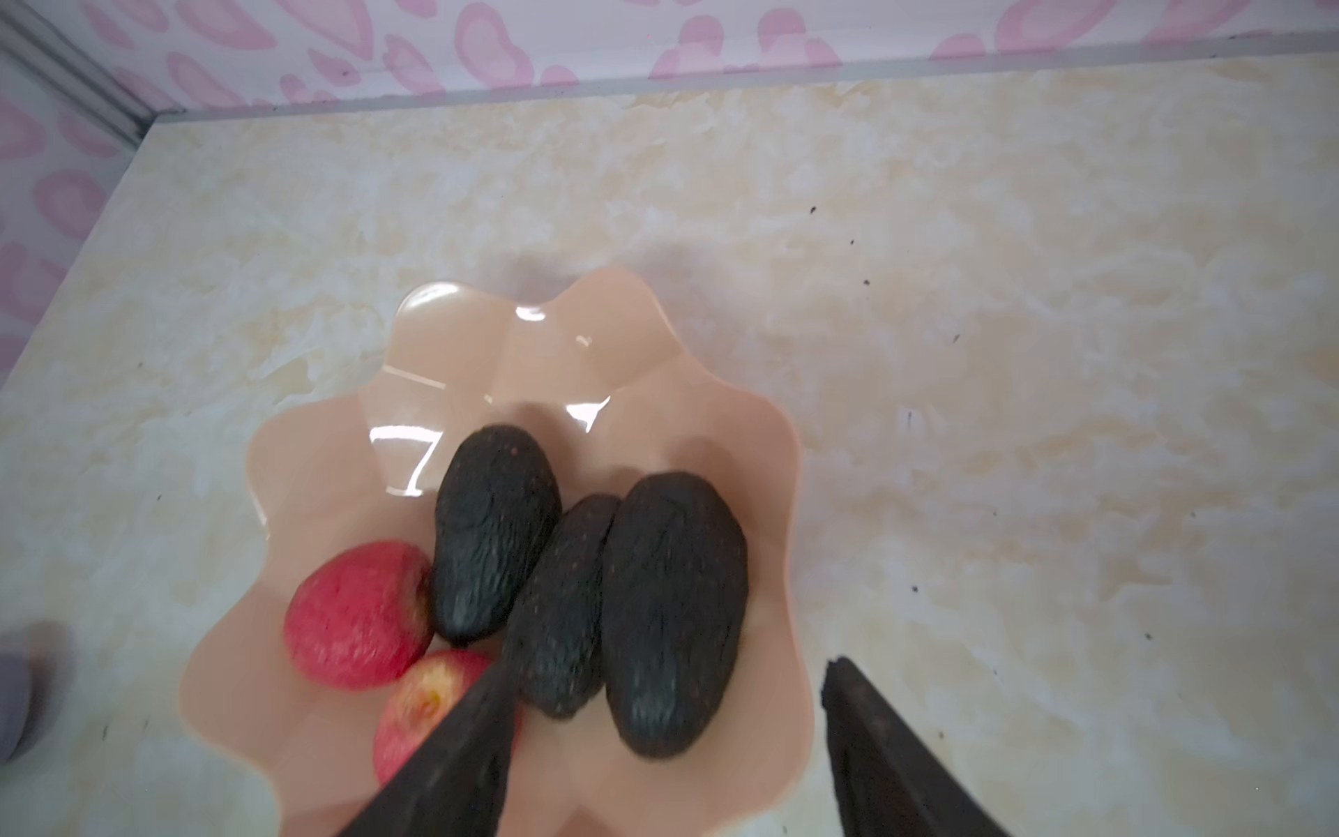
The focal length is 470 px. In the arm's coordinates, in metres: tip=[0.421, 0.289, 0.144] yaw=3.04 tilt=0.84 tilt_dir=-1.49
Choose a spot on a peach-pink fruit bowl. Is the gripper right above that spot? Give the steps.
Peach-pink fruit bowl: at (754, 434)
Where the gripper would land: (700, 652)
Error right in the picture: about 0.023 m
Error up in the picture: about 0.072 m
Picture right, in the arm's axes = (cos(yaw), sin(yaw)) = (cos(3.04), sin(3.04)) = (-0.995, 0.101)
Picture up, in the arm's axes = (-sin(yaw), cos(yaw)) = (-0.101, -0.995)
Move = error right * picture right + error up * picture up = 0.023 * (-0.995, 0.101) + 0.072 * (-0.101, -0.995) = (-0.030, -0.069) m
Target = tip + move = (0.421, 0.289) + (-0.030, -0.069) = (0.391, 0.220) m
Distance to move = sqrt((-0.030)^2 + (-0.069)^2) = 0.075 m
Lined up (within 0.02 m)? 0.075 >= 0.02, so no
